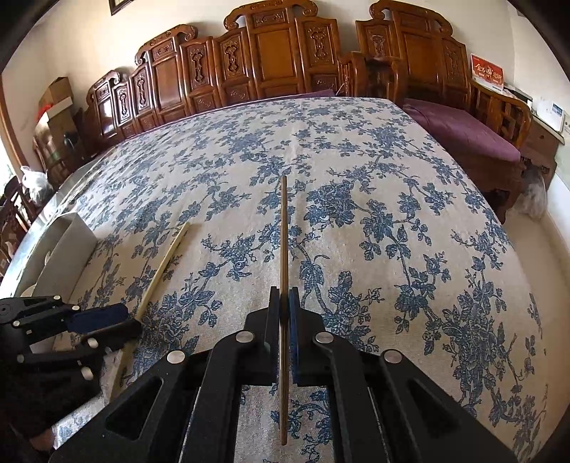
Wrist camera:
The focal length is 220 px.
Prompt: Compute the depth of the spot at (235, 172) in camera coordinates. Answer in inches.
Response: About 10.7 inches.

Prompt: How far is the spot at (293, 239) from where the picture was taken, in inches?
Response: Somewhere near 7.1 inches.

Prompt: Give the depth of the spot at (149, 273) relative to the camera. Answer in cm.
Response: The depth is 18.0 centimetres.

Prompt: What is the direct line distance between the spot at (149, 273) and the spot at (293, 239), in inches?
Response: 5.5 inches

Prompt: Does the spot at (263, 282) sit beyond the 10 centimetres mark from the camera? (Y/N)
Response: Y.

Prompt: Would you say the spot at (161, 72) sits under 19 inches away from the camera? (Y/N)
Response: N.

